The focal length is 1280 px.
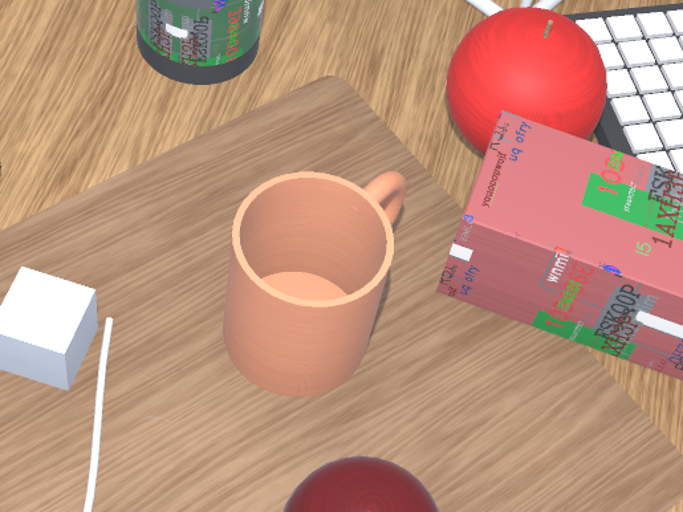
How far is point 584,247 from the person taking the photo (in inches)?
22.30

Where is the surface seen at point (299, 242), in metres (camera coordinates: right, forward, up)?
(-0.020, 0.590, 0.006)

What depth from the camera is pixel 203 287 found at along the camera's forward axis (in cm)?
60.5

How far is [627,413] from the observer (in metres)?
0.596

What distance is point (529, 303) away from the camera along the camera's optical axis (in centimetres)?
60.1

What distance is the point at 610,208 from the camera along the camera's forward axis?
580 millimetres

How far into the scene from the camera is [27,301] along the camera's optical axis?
0.550 metres

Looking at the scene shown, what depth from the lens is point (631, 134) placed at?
2.195ft

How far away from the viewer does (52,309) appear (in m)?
0.550

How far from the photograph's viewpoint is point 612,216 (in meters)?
0.578
